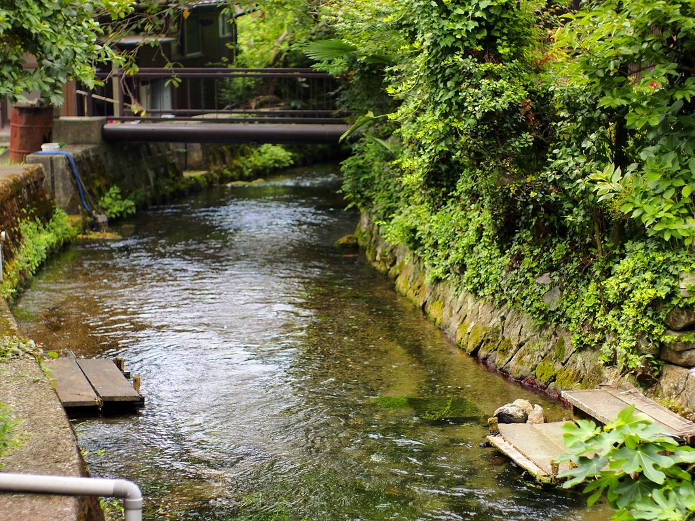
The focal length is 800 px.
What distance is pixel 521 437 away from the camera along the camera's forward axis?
7.85 m

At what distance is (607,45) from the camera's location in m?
7.63

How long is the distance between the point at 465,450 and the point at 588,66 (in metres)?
4.05

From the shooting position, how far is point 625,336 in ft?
26.1

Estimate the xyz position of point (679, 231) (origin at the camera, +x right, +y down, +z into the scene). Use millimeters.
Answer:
(3046, -264, 7316)

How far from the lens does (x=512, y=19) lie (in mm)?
9727

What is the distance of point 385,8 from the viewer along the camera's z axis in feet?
44.1

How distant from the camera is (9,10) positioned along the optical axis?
7148 mm

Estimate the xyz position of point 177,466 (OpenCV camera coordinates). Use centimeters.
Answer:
(-164, 198, 768)

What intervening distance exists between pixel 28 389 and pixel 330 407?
360cm

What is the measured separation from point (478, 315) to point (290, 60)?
15.5m

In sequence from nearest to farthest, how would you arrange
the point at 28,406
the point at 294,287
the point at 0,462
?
the point at 0,462, the point at 28,406, the point at 294,287

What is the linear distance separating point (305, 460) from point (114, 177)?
15.8 metres

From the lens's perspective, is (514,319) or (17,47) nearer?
(17,47)

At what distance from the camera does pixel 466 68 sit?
9391 millimetres

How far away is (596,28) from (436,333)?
559cm

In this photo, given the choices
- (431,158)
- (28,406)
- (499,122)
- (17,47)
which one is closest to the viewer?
(28,406)

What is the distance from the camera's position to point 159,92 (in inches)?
1107

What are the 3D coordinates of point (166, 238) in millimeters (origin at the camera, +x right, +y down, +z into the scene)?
(-4286, -523, 18906)

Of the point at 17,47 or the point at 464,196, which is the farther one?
the point at 464,196

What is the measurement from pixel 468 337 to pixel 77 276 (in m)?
8.02

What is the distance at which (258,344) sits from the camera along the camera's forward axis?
37.6 feet
